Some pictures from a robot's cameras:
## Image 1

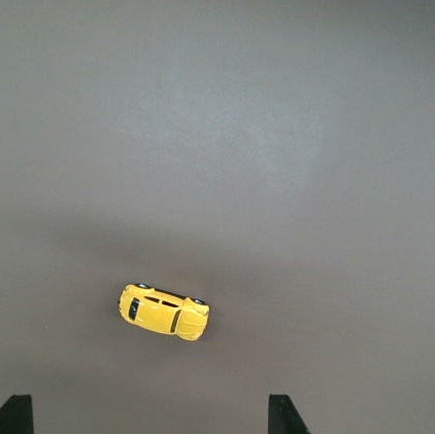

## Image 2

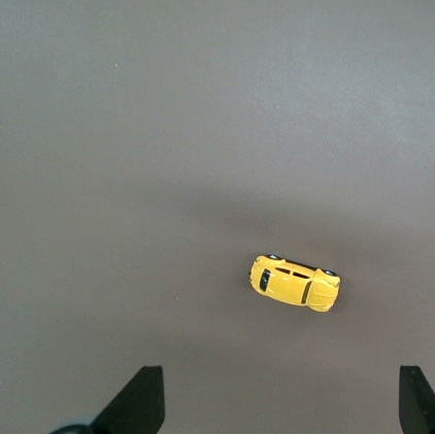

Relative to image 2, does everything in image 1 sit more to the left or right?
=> Left
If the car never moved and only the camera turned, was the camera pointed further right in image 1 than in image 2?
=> Yes
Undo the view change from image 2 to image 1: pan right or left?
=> Left
